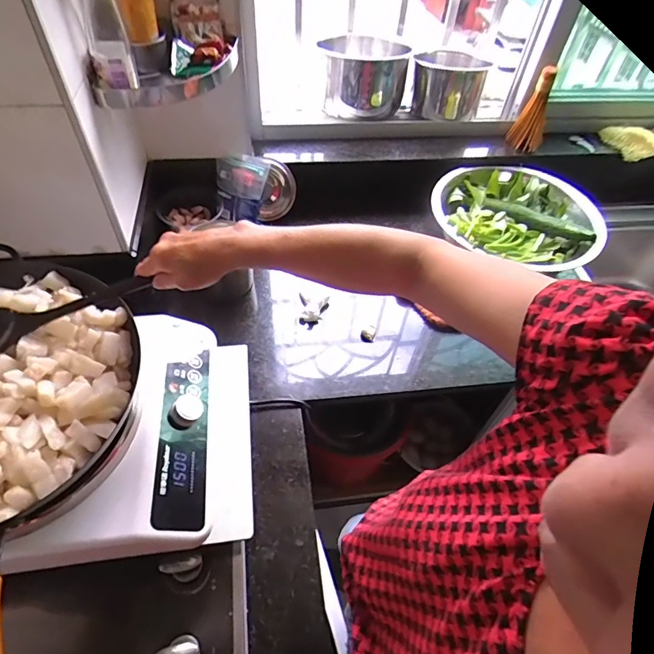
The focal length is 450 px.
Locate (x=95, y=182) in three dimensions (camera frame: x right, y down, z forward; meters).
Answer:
(-0.339, -0.212, 0.653)

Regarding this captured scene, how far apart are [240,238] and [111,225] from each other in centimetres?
37.3

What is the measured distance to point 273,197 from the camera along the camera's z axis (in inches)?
39.57

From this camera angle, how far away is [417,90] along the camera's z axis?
3.647ft

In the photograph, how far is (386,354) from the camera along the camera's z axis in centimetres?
227.9

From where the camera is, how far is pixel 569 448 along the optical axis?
0.275 metres

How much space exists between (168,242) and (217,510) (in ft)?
1.180

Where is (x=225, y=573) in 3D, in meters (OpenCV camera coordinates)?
(-0.131, 0.319, 0.579)

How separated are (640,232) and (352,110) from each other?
789 millimetres

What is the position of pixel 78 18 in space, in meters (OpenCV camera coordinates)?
(-0.330, -0.409, 0.592)

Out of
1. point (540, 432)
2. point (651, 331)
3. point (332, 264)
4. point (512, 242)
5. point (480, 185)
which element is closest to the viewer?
point (651, 331)

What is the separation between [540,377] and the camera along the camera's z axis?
30.4cm

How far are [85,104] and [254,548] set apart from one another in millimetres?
643

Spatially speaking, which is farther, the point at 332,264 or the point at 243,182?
the point at 243,182

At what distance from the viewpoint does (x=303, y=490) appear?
25.74 inches

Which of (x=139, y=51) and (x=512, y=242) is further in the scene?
(x=512, y=242)

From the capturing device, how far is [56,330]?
52.1cm

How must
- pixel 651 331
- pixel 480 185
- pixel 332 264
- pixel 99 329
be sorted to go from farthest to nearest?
pixel 480 185 → pixel 99 329 → pixel 332 264 → pixel 651 331

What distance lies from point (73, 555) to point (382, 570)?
326 mm

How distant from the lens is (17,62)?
1.727ft

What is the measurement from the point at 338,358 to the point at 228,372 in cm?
160.4

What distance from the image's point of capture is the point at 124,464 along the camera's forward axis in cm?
52.8

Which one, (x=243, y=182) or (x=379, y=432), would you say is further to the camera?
(x=379, y=432)
